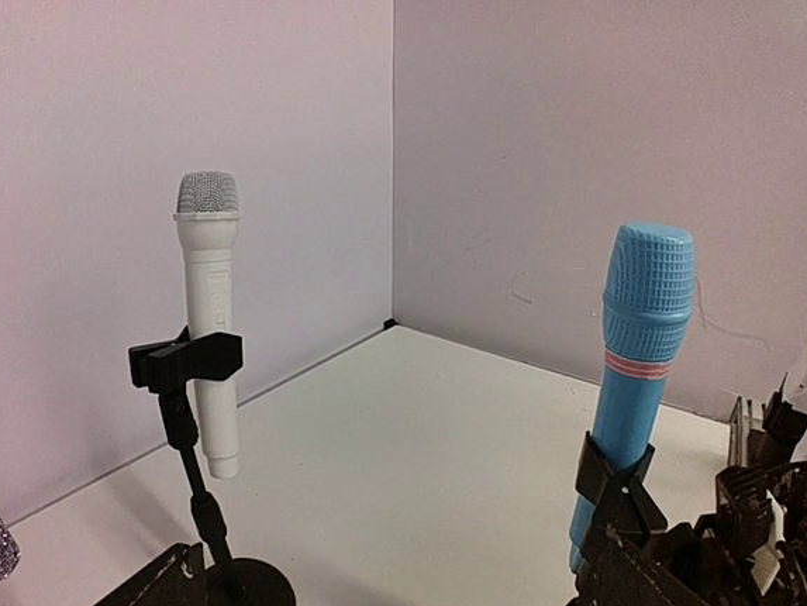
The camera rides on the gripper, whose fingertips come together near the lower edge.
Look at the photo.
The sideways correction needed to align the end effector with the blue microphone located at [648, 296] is 11 centimeters to the right.
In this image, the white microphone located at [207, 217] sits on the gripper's left.
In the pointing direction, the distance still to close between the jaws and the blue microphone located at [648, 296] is 12 centimeters.
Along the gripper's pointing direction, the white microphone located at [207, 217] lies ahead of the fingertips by 24 centimeters.
